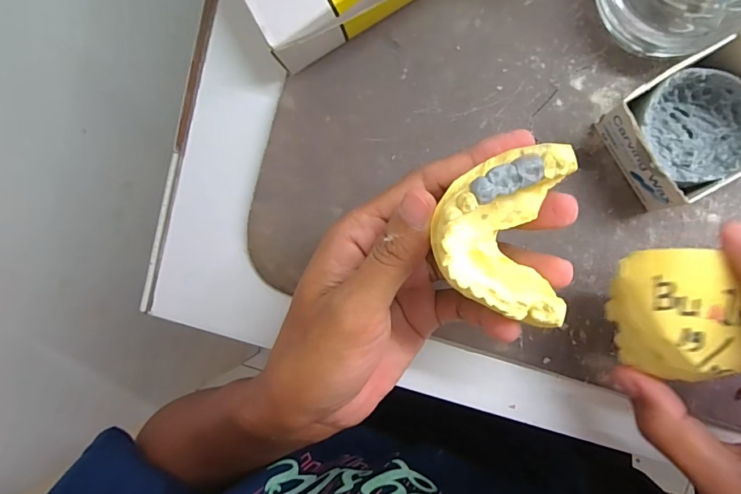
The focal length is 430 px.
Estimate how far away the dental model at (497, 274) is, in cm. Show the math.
Opposite edges: (535, 144), (535, 326)
True size: about 6.6 cm
Apparent size = 326 - 144 = 182 px
Depth = focal length * true size / apparent size = 430 * 6.6 / 182 = 15.6 cm
